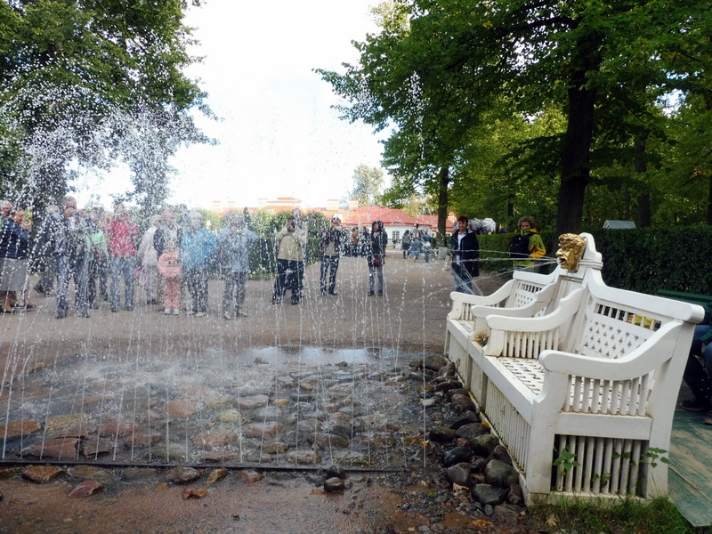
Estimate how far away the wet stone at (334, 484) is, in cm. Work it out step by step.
Edges: (323, 485), (345, 485)
True size ≈ 13.3 cm
Apparent size = 345 - 323 = 22 px
Focal length ≈ 530 px
Distance from the camera = focal length * true size / apparent size = 530 * 13.3 / 22 = 320.4 cm
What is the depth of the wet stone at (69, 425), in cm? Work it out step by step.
Edges: (44, 425), (87, 425)
True size ≈ 33.1 cm
Apparent size = 87 - 44 = 43 px
Distance from the camera = focal length * true size / apparent size = 530 * 33.1 / 43 = 408.0 cm
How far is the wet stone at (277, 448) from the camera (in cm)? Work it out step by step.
Edges: (263, 449), (289, 447)
True size ≈ 18.6 cm
Apparent size = sqrt((289 - 263)^2 + (449 - 447)^2) = 26 px
Distance from the camera = focal length * true size / apparent size = 530 * 18.6 / 26 = 379.2 cm
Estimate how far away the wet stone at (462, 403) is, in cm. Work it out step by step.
Edges: (450, 403), (473, 403)
True size ≈ 19.6 cm
Apparent size = 473 - 450 = 23 px
Distance from the camera = focal length * true size / apparent size = 530 * 19.6 / 23 = 451.7 cm
